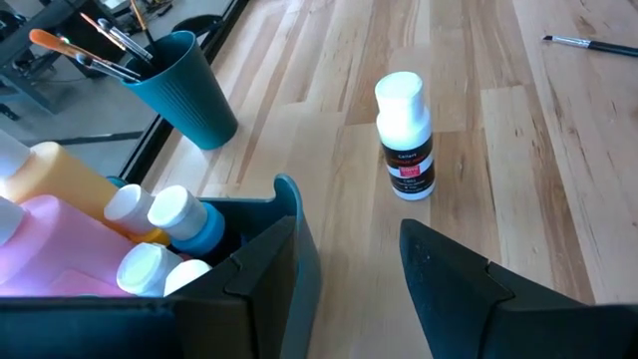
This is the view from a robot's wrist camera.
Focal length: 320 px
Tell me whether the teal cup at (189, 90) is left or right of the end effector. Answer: From what I can see, left.
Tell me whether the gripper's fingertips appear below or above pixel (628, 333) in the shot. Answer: In the shot, the gripper's fingertips are above pixel (628, 333).
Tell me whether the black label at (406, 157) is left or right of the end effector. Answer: From what I can see, right.
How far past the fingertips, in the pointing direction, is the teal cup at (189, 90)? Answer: About 21.9 cm along the axis.
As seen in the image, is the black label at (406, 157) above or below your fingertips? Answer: The black label at (406, 157) appears above the fingertips in the image.
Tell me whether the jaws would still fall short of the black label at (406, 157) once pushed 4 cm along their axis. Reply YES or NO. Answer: YES
